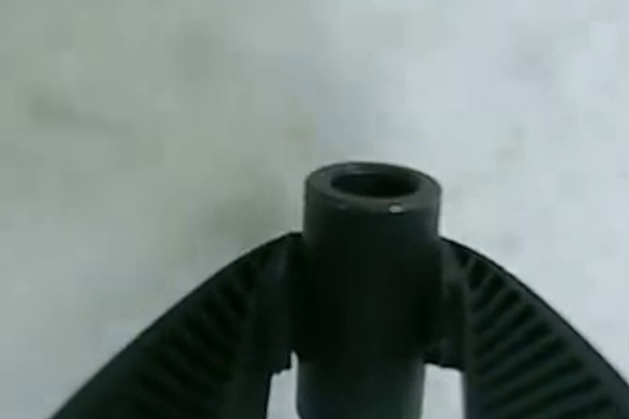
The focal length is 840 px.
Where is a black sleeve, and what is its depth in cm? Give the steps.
Pixel: (370, 320)
Endpoints: (305, 299), (441, 309)
Apparent size = √((441 - 305)² + (309 - 299)²) = 136 px
Actual size ≈ 1.9 cm
Distance from the camera = focal length × actual size / apparent size = 840 × 1.9 / 136 = 11.7 cm
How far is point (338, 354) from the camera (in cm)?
11.8
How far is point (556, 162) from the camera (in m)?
0.151
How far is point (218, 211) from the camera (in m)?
0.148
